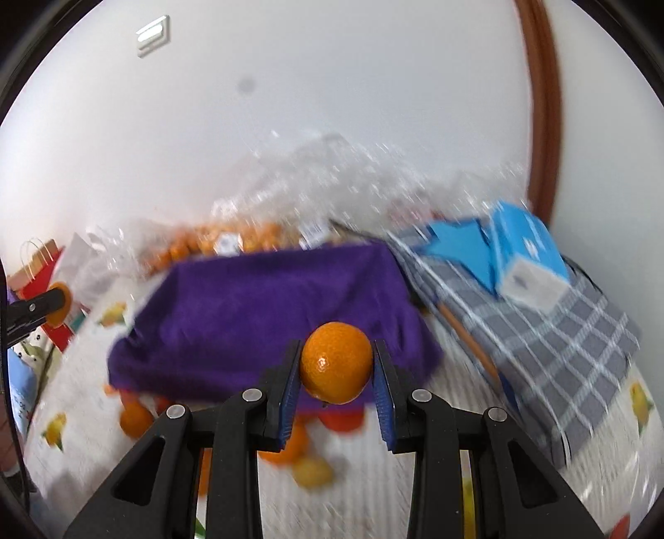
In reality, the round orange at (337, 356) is 30 mm wide.
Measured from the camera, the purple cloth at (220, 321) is 286 mm away.
